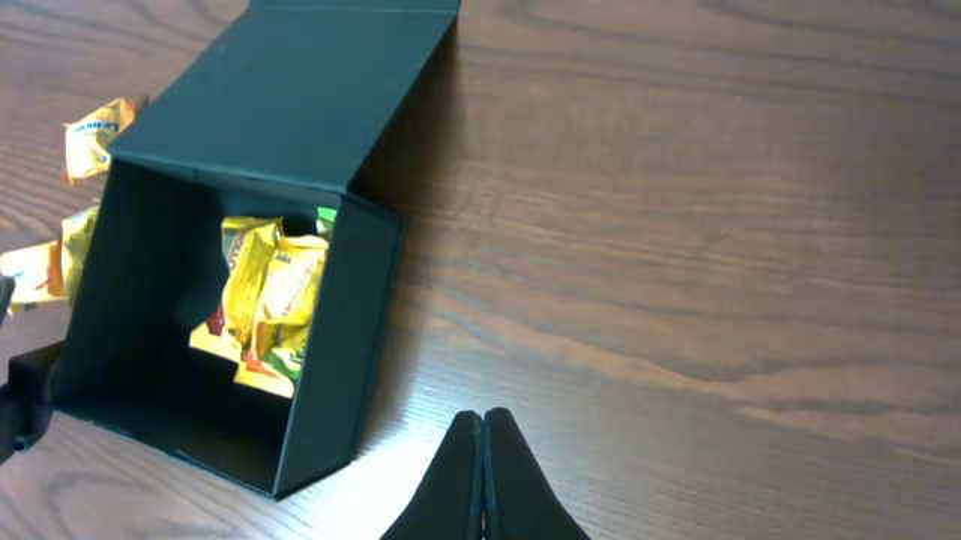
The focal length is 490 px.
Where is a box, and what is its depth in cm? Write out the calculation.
Location: (248, 144)
Edge pixels: (105, 189), (397, 256)
Span in the image = √((397 - 105)² + (256 - 189)²) = 300 px
Actual span ≈ 21.1 cm
Depth = focal length · actual span / span in the image = 490 · 21.1 / 300 = 34.5 cm
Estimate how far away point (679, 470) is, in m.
0.288
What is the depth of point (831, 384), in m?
0.272
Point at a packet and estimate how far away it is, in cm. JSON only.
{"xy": [92, 134], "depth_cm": 41.4}
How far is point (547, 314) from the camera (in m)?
0.322
